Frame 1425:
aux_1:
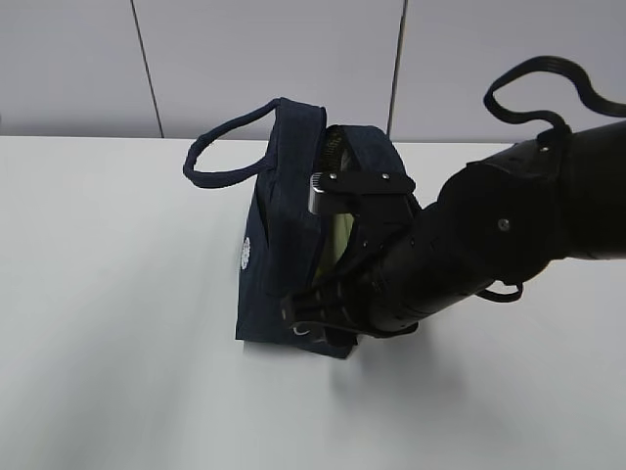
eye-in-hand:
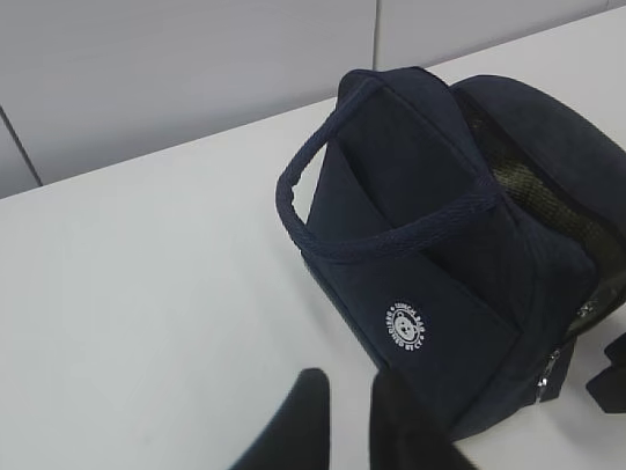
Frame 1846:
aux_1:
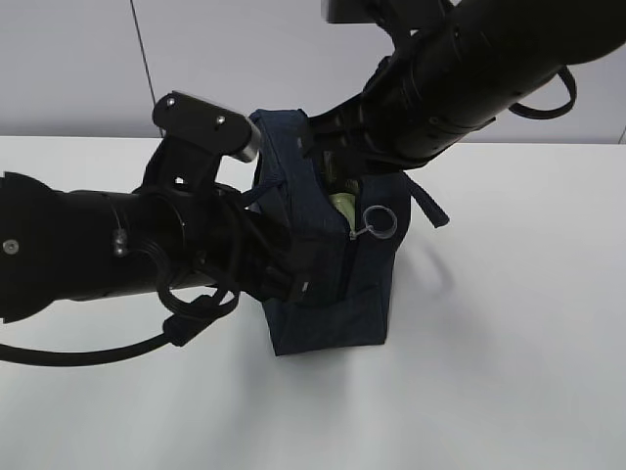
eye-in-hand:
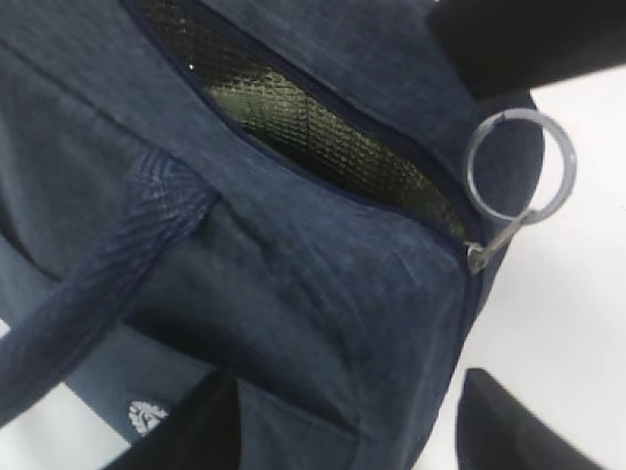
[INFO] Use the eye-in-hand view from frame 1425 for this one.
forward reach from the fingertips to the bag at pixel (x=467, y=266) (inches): 7
